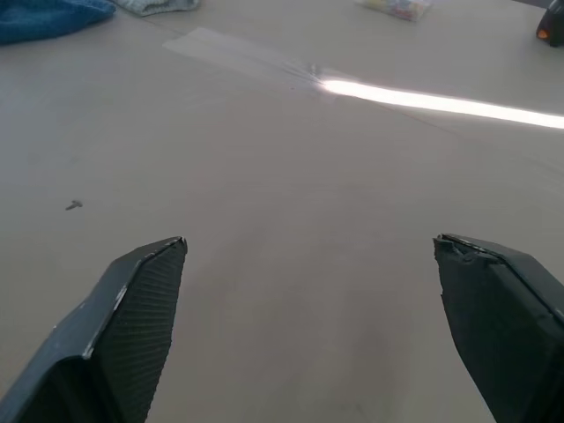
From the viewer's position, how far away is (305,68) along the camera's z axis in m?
0.329

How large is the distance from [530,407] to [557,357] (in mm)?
13

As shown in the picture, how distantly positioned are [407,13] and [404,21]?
12 millimetres

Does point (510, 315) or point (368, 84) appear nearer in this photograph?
point (510, 315)

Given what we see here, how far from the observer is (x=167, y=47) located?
0.334 meters

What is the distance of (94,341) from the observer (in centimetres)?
5.6

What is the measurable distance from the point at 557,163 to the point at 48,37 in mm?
455

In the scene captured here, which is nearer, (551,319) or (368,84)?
(551,319)

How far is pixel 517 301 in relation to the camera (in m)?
0.064

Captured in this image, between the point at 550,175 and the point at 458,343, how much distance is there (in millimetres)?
247

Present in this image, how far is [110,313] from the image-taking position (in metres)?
0.061

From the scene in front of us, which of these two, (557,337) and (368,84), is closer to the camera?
(557,337)

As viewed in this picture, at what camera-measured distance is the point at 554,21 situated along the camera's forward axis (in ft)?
1.356

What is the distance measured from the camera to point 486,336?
7.4 cm

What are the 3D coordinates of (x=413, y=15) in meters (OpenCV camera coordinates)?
(0.172, -0.245, 0.431)

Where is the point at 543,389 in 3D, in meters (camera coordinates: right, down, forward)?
(0.046, 0.031, 0.059)

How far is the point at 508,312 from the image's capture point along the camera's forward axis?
6.7cm

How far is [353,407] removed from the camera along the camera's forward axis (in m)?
0.104

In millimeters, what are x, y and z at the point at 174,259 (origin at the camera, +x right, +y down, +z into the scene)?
(-27, 13, 92)

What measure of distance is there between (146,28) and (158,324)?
1.200 ft

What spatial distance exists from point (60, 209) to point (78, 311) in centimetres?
15.9
